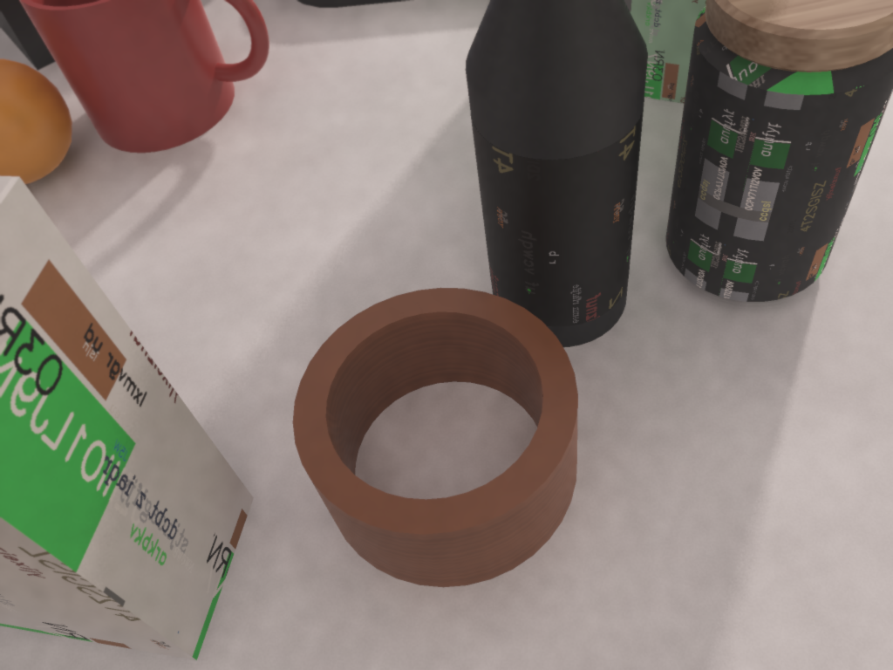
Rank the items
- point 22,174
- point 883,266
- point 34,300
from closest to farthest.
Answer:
point 34,300 → point 883,266 → point 22,174

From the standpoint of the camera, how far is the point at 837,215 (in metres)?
0.31

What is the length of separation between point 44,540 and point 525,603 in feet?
0.52

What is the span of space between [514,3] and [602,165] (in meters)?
0.06

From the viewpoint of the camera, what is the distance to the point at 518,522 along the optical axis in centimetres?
26.1

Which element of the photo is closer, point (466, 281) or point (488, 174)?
point (488, 174)

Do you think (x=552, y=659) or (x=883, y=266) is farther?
(x=883, y=266)

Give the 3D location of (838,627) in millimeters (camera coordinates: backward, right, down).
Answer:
(-263, 129, 96)

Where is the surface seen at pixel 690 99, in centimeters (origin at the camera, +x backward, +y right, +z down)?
(-29.3, 8.9, -8.6)

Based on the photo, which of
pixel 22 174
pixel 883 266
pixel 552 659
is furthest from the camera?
pixel 22 174

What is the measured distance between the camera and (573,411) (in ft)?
0.88

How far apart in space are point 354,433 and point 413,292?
0.06 meters

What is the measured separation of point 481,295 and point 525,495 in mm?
84

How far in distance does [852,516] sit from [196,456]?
230 mm

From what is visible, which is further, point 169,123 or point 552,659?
point 169,123

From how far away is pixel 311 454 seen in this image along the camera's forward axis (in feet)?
0.89

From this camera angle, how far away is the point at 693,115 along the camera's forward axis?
0.29 metres

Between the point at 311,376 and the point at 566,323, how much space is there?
0.11 m

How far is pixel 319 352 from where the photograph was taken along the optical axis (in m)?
0.30

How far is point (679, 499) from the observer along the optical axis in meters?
0.30

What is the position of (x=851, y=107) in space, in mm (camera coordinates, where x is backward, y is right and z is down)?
(-260, 131, -73)

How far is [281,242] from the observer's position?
1.320 feet

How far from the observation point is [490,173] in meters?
0.28
